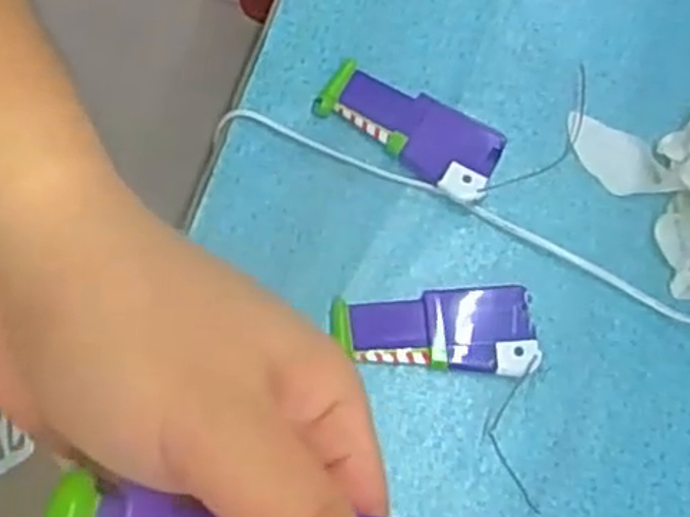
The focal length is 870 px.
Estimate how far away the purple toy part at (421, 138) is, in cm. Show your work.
Endpoints: (324, 86), (494, 170)
Real span ≈ 11.8 cm
Apparent span = sqrt((494 - 324)^2 + (170 - 86)^2) = 190 px
Distance from the camera = focal length * real span / apparent span = 870 * 11.8 / 190 = 54.0 cm
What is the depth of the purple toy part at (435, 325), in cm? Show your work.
Endpoints: (329, 331), (535, 331)
Real span ≈ 12.1 cm
Apparent span = 535 - 329 = 206 px
Distance from the camera = focal length * real span / apparent span = 870 * 12.1 / 206 = 51.1 cm
